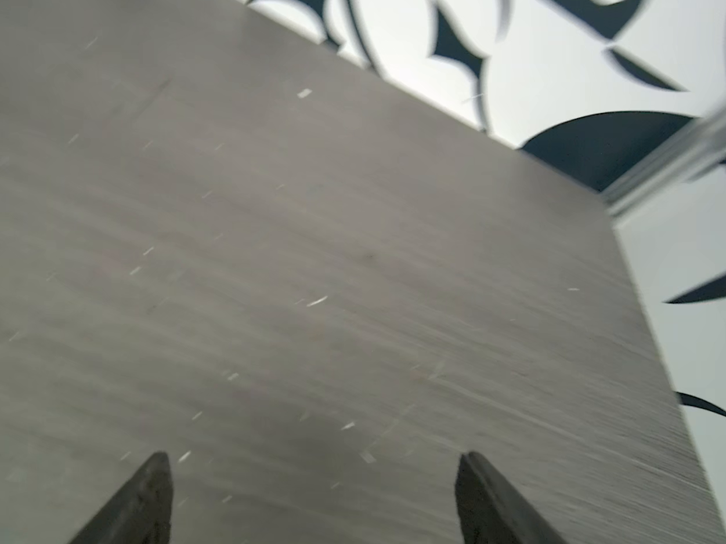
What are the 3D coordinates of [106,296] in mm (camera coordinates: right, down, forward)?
(-136, 12, 193)

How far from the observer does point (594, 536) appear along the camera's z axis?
26.4 centimetres

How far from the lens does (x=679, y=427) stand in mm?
358

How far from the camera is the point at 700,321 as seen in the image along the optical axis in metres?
0.450

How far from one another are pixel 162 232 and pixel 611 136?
539mm

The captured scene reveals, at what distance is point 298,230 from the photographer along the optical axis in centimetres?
27.5

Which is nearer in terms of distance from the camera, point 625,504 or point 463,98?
point 625,504

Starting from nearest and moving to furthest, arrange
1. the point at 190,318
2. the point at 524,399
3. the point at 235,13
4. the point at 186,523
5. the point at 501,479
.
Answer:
1. the point at 501,479
2. the point at 186,523
3. the point at 190,318
4. the point at 524,399
5. the point at 235,13

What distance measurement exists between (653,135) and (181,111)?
54.4 centimetres

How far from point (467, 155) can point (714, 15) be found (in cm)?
26.4

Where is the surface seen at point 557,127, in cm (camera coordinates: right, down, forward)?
(24.2, -17.3, 51.5)

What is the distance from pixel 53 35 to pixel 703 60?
622 millimetres

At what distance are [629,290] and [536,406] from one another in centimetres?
21.8

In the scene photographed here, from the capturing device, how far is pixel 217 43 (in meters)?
0.340

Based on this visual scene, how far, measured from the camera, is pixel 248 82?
333 mm

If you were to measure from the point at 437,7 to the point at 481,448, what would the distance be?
412 millimetres

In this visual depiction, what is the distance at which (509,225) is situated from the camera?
403 mm

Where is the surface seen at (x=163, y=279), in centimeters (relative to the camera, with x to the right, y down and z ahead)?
(-11.4, 0.4, 21.1)

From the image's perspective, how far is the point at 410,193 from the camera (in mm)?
356

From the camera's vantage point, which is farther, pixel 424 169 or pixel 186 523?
pixel 424 169

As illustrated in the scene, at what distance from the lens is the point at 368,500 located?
208 millimetres

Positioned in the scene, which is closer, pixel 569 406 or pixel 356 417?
pixel 356 417

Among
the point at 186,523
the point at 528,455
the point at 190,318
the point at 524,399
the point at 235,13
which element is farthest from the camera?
the point at 235,13
